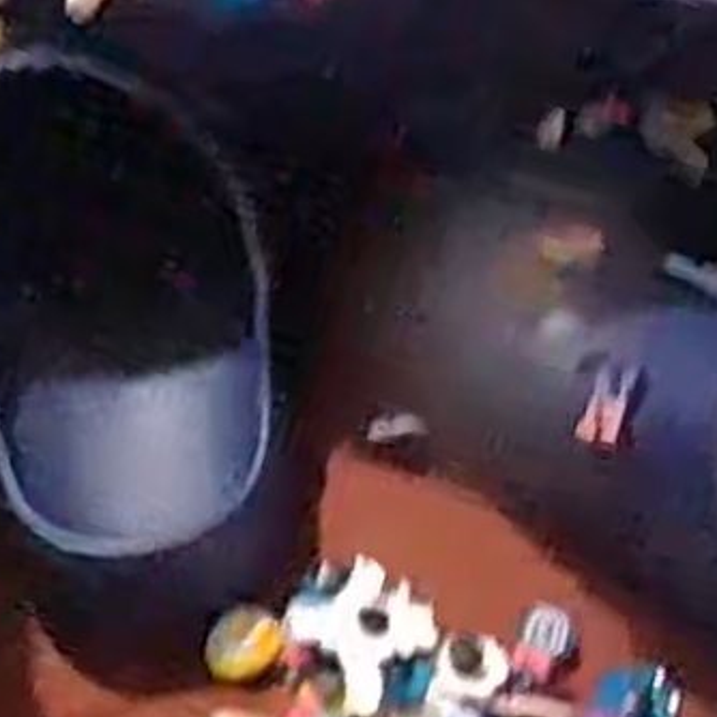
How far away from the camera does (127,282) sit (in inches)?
20.09

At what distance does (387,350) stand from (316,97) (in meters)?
0.086

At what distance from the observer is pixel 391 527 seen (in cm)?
50.5

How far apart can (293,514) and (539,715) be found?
111 millimetres

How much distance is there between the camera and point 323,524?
505 millimetres

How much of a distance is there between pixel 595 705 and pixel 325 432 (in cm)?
13.2

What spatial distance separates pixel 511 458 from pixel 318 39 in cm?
15.2

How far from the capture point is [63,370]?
0.493 metres

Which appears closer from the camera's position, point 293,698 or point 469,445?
point 293,698

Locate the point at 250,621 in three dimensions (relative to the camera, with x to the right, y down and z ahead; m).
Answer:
(-0.033, 0.081, 0.469)

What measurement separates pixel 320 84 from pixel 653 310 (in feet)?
0.434

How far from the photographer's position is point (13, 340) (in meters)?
0.495

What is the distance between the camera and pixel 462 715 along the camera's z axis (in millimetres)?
453

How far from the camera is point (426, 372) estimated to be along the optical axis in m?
0.518

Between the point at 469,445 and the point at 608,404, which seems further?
the point at 469,445

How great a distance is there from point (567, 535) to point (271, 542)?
0.323 ft

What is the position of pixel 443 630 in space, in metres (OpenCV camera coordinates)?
(0.026, 0.084, 0.468)

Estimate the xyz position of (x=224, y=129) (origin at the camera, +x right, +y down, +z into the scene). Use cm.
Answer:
(-4.4, -7.5, 51.8)

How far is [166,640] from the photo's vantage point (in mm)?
490

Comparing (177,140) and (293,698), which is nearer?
(293,698)

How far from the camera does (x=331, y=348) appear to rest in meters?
0.517
